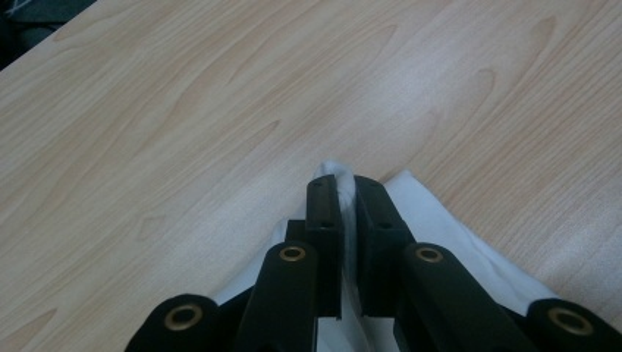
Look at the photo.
Let me know the depth of the cloth @ (440, 220). A rough figure will do. Tell me briefly. Looks like 15 cm.
Camera distance of point (96, 30)? A rough figure will do. Tell me briefly. About 25 cm from the camera.
how far point (175, 156) from the cloth @ (440, 220)
A rough figure will do. Tell me briefly. 16 cm or so.
If I'm looking through this camera, how far away is point (254, 223)? A rough figure will do. Tell me briefly. 18 cm.
Check which of point (175, 156) and point (603, 280) is farther from the camera. Tell me briefly. Point (175, 156), by depth.
Does the camera see point (492, 226) at a greater distance than point (253, 207)? No.
Work out how far point (361, 43) is from the camera's viewpoint. A rough figure will do. Tell me briefly. Estimated at 21 cm.
Report the point-to-point distance between point (254, 223) and point (361, 43). A rough figure will do. Tell me briefly. Best guess: 13 cm.
